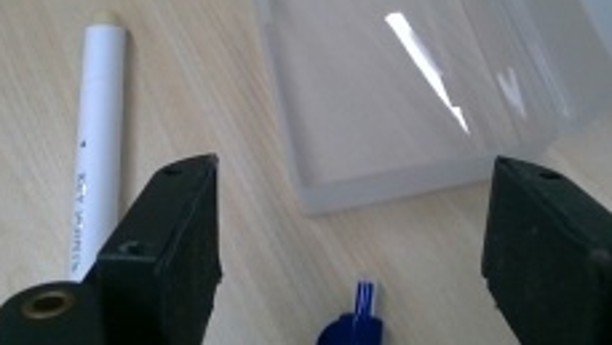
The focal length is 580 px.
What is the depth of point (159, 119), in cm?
18.5
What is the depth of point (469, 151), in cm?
17.2
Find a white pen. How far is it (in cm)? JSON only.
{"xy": [105, 36], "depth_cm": 18.6}
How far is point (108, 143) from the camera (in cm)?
17.0
